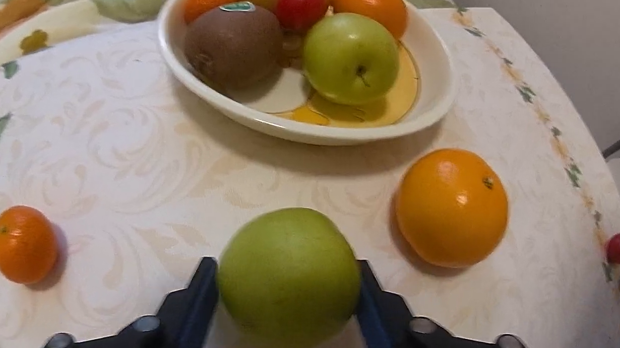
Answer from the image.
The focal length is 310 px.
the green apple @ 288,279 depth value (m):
0.088
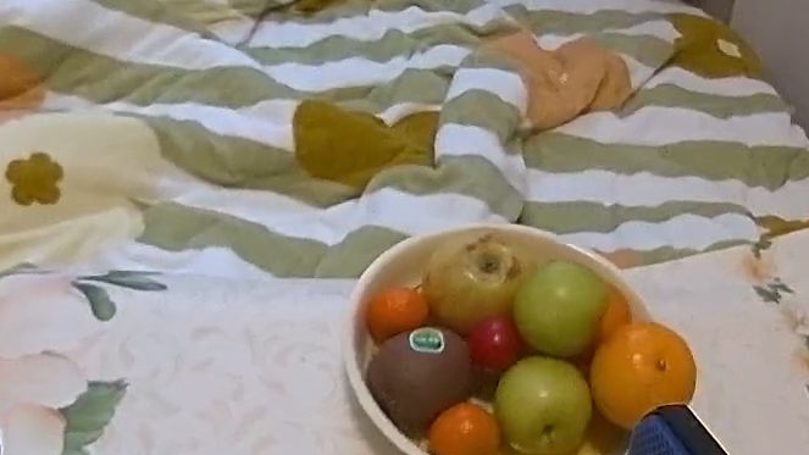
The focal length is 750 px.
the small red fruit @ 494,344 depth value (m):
0.394
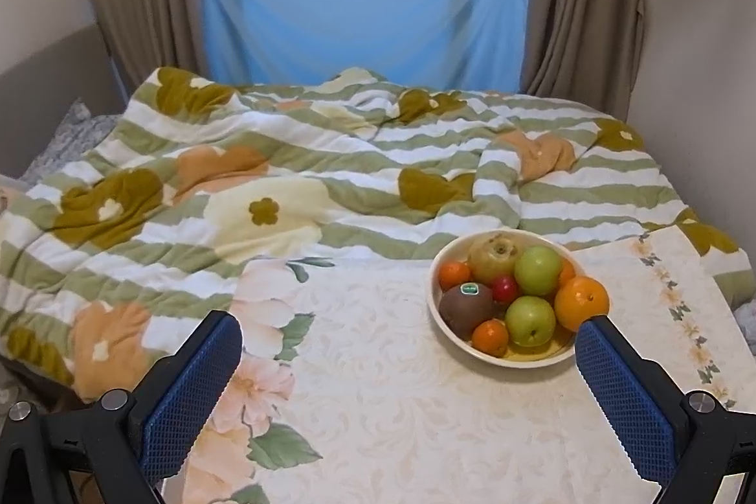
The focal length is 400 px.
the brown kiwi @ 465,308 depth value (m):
0.395
